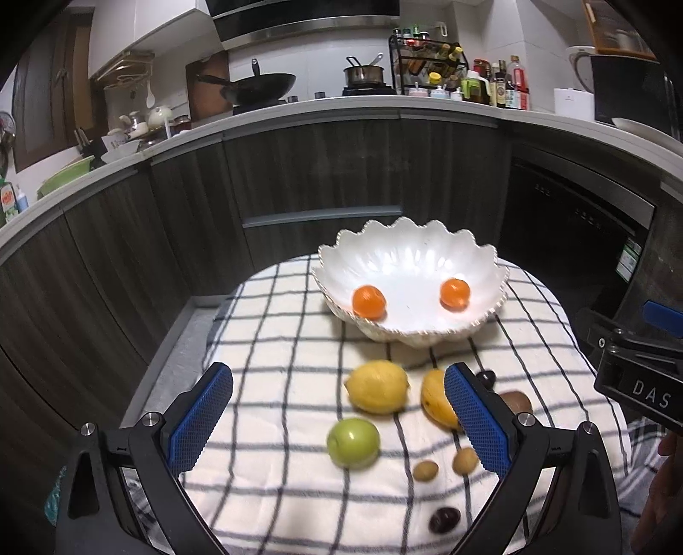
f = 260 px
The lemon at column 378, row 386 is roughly 6.2 cm across.
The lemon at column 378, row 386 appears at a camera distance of 23.3 cm.
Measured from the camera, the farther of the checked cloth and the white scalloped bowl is the white scalloped bowl.
